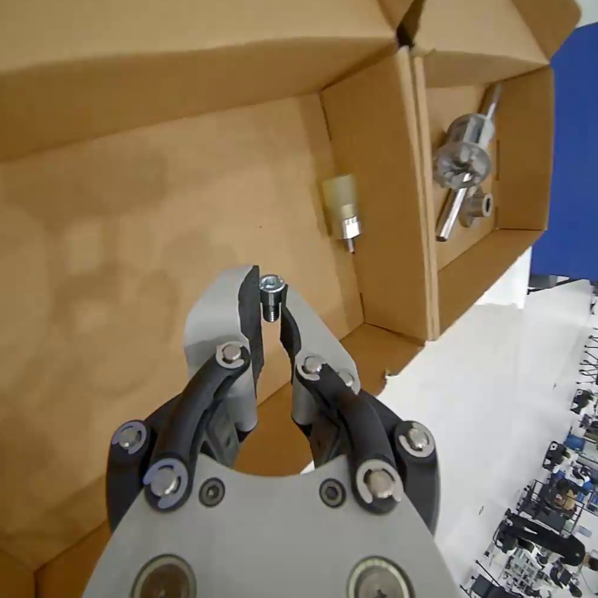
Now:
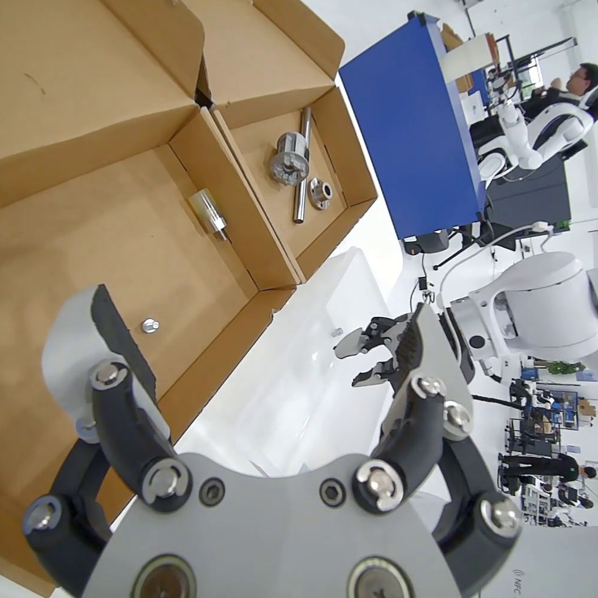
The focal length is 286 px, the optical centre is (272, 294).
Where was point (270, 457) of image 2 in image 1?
hidden
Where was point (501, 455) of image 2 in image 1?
[509, 511]
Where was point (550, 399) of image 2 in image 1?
[585, 477]
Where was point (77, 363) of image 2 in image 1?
moved
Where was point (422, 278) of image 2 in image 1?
hidden
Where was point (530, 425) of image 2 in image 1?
[552, 494]
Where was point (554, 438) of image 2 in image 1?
[572, 515]
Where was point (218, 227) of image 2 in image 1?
[349, 233]
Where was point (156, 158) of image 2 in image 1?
[297, 112]
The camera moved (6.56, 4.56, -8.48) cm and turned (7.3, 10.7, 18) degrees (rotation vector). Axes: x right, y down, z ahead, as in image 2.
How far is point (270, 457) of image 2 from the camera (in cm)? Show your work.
Same point in image 1: hidden, so can't triangulate
Depth by eye ≈ 36.1 cm
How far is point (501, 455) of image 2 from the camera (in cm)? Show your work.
Same point in image 1: (509, 511)
Lens distortion: too large to triangulate
Depth by eye ≈ 469.2 cm
